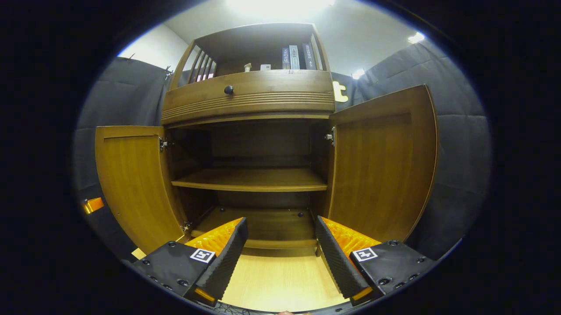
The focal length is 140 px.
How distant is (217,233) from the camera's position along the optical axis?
10.2cm

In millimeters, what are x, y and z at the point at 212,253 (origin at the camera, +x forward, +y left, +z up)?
(65, 46, -69)

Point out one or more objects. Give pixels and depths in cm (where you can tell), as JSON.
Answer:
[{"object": "dark knob", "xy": [228, 90], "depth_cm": 30.9}, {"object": "pale wooden floor", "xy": [280, 280]}, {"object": "shoe cabinet", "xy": [250, 98], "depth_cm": 32.9}]

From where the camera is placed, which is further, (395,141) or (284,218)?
(284,218)

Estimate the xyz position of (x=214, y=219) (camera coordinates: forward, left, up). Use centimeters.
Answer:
(61.0, 34.5, -34.1)

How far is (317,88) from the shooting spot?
32.2 centimetres

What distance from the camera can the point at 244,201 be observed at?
0.811m

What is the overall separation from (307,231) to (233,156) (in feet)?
1.884

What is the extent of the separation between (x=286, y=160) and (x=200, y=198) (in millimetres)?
503

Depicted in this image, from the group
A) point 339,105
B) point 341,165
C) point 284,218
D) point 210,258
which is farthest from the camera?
point 339,105

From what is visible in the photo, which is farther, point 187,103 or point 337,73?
point 337,73

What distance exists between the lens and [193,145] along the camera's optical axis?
555mm

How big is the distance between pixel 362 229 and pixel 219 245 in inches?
9.31

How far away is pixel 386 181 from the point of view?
0.509ft

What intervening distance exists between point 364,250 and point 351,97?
53.56 inches

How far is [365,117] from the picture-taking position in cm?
19.6

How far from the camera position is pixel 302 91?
0.324m

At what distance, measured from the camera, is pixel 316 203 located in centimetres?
54.6
